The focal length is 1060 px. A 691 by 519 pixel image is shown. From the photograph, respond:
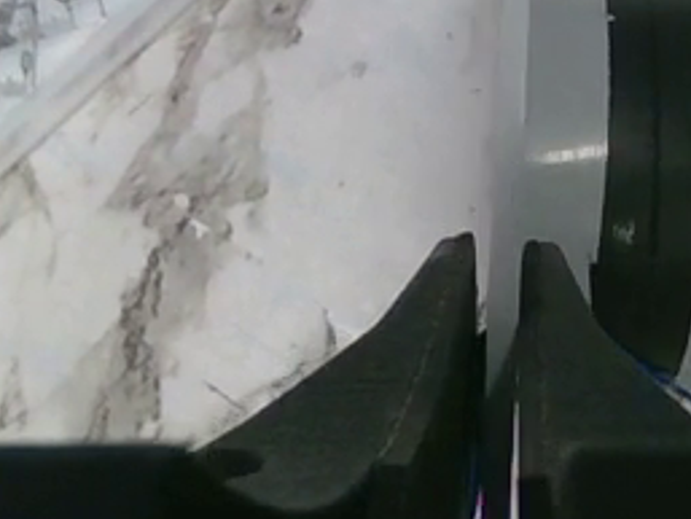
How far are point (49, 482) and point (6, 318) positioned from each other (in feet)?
1.014

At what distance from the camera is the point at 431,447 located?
9.3 centimetres

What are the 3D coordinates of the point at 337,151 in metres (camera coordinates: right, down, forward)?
(-0.002, -0.032, 0.316)

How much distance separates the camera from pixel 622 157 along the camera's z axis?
169 millimetres

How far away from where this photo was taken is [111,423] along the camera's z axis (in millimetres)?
332

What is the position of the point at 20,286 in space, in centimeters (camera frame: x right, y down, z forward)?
(-9.3, 0.7, 33.3)

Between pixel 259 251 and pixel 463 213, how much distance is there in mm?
61

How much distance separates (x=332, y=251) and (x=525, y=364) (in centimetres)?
21.7

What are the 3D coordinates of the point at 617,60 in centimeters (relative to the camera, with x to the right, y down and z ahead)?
(4.5, -3.3, 17.1)

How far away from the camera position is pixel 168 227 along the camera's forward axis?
32.5cm

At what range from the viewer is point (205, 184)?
1.059 ft

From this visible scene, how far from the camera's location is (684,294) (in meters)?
0.175

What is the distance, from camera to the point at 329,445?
82mm

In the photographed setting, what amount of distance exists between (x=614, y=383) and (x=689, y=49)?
9.7 cm

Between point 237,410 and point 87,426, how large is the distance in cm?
4.4

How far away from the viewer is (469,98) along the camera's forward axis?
30.9 centimetres

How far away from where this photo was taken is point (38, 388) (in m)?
0.334
